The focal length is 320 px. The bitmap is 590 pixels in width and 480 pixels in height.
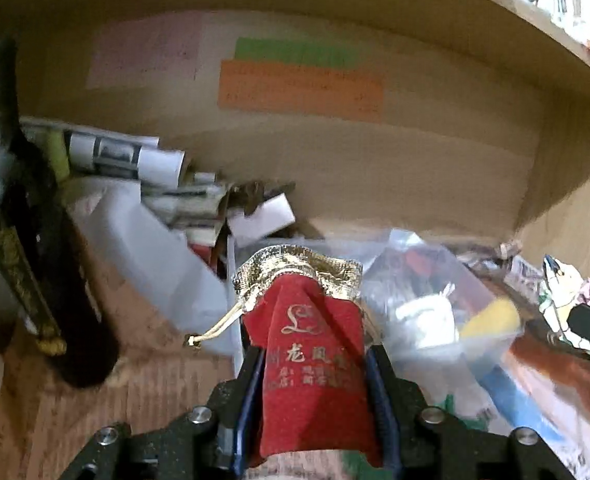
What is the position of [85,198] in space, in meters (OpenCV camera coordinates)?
(-0.176, -0.039, 0.224)

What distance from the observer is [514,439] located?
55 millimetres

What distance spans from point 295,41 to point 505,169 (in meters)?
0.387

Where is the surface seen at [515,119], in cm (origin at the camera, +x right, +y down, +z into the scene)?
(35.1, -20.9, 40.2)

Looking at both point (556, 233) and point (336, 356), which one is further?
point (556, 233)

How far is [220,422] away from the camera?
73mm

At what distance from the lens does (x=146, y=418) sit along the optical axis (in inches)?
8.05

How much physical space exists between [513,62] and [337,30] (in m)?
0.237

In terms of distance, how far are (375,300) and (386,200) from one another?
0.521 feet

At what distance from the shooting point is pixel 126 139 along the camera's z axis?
24.0 cm

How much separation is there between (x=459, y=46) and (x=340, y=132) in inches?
8.08

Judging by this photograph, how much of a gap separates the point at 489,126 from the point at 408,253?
261 millimetres

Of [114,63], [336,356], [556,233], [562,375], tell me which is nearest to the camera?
[336,356]

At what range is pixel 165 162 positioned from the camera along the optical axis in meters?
0.257

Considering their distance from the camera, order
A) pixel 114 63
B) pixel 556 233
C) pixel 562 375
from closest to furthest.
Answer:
pixel 562 375 < pixel 114 63 < pixel 556 233

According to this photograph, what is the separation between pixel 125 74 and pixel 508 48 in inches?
18.01

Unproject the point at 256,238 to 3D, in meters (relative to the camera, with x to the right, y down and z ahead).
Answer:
(-0.044, -0.002, 0.361)

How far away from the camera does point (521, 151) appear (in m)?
0.431

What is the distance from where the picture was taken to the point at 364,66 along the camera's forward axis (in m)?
0.356

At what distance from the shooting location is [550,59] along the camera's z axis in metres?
0.234

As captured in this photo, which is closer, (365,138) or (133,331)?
(133,331)

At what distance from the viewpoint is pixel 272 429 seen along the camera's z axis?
2.96 inches

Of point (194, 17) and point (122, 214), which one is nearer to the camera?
point (122, 214)
